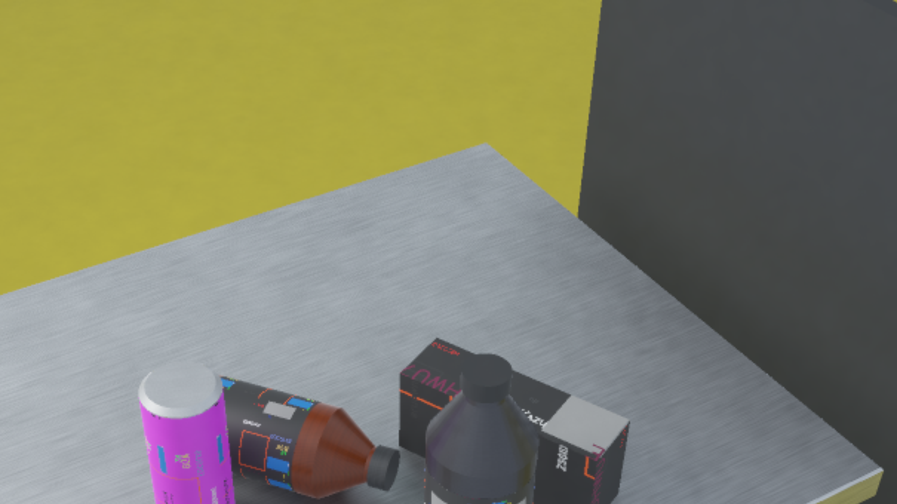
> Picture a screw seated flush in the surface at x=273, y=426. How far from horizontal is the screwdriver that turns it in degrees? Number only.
60
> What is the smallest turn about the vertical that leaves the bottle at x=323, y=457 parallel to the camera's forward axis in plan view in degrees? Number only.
72
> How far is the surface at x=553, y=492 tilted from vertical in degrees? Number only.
0
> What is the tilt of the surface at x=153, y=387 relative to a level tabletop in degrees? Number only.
2
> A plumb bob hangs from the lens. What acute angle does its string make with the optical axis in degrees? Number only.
54
